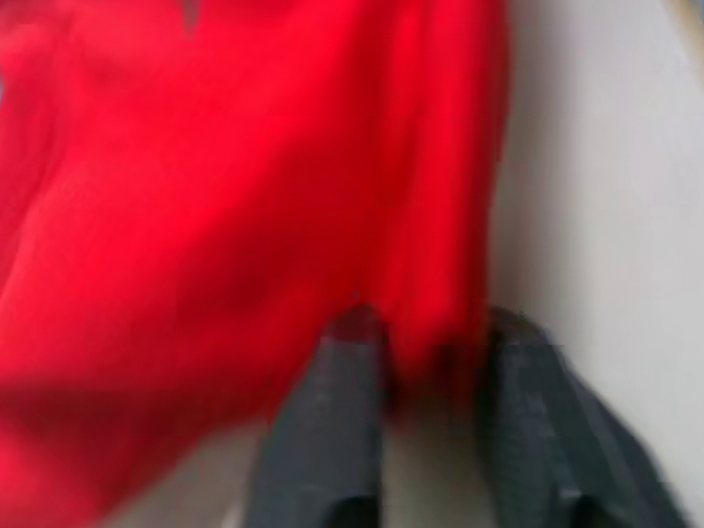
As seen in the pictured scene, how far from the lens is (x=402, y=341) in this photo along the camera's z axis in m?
0.084

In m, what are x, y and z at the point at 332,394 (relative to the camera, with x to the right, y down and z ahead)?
(-0.002, 0.016, 0.069)

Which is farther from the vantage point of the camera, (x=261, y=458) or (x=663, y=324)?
(x=663, y=324)

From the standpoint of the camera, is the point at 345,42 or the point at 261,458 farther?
the point at 345,42

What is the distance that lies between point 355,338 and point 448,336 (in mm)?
14

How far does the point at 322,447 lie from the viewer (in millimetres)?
63

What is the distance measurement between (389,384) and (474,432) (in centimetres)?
1.4

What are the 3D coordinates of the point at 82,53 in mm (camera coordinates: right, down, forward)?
(-83, -65, 175)

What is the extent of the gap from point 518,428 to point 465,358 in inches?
0.61

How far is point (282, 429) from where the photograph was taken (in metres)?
0.066

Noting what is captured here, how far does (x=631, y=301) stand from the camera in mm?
96

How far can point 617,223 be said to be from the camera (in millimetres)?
104

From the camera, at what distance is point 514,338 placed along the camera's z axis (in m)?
0.075

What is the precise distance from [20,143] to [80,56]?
0.107 feet

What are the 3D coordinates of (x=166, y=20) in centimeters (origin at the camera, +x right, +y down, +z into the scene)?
(-5.6, -7.4, 17.2)

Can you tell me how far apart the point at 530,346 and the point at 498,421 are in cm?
1.1

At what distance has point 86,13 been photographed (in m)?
0.187

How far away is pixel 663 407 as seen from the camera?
0.281 feet

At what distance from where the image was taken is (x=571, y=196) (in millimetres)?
109

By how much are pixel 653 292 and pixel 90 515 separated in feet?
0.353
